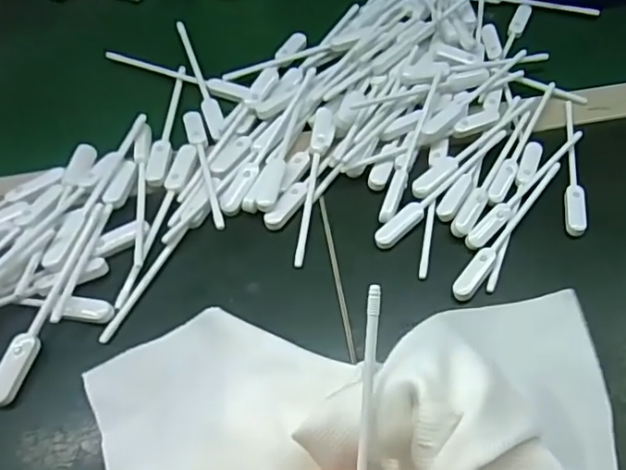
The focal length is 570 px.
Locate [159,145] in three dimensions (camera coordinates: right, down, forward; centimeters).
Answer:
(-11.6, -6.9, 49.1)

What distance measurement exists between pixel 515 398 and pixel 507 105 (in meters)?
0.30

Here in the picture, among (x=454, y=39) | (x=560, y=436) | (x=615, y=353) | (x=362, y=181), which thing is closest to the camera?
(x=560, y=436)

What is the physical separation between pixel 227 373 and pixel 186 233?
0.402 feet

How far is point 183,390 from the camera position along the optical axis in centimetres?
36.8

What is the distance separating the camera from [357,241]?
427 mm

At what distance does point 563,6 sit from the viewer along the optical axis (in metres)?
0.56

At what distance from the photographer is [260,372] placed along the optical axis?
365mm

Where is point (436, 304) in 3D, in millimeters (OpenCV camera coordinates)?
(88, 50, 386)

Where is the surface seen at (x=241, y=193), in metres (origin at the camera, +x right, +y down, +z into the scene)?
(-0.049, -0.029, 0.449)

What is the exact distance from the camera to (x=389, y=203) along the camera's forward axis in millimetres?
427

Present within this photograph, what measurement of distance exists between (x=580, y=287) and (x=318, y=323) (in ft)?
0.62

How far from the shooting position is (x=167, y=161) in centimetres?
48.0

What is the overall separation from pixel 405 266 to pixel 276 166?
128 millimetres

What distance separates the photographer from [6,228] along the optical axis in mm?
452

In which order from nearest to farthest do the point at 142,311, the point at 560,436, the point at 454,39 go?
the point at 560,436, the point at 142,311, the point at 454,39

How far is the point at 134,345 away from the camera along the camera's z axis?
399 millimetres

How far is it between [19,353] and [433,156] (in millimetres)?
316

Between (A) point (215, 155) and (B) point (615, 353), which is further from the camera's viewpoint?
(A) point (215, 155)

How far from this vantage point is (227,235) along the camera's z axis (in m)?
0.44

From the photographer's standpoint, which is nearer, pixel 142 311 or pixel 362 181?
pixel 142 311

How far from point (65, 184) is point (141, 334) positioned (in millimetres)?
142

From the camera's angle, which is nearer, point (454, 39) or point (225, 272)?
point (225, 272)
